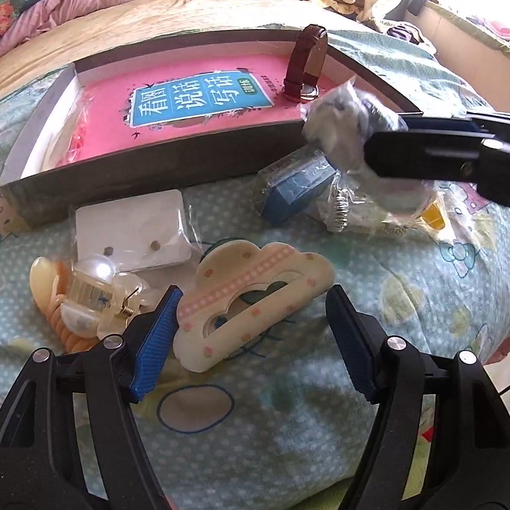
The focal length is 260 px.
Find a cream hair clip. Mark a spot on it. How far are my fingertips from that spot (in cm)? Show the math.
Where the fingertips would meet: pixel (252, 295), depth ≈ 13.1 cm
Cream hair clip: pixel (235, 269), depth ≈ 10.9 cm
Forward = object depth − fingertip depth = 10.9 − 13.1 = -2.2 cm
Right of the fingertips ≈ -0.7 cm
Down from the fingertips ≈ -1.7 cm
Total distance = √(forward² + right² + down²) = √((-2.2)² + (-0.7)² + (-1.7)²) = 2.9 cm
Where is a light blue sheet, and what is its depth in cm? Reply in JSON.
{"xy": [262, 431], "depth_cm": 9.2}
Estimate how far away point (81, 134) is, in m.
0.165
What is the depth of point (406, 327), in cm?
12.0
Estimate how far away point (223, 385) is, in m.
0.100
